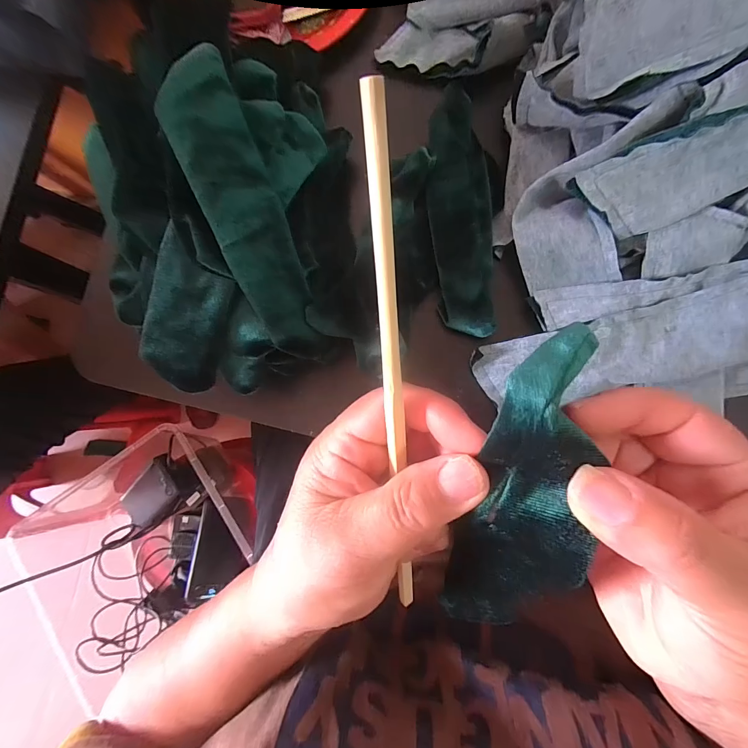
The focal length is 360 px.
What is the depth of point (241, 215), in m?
0.190
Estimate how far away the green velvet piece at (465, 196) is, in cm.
24.0
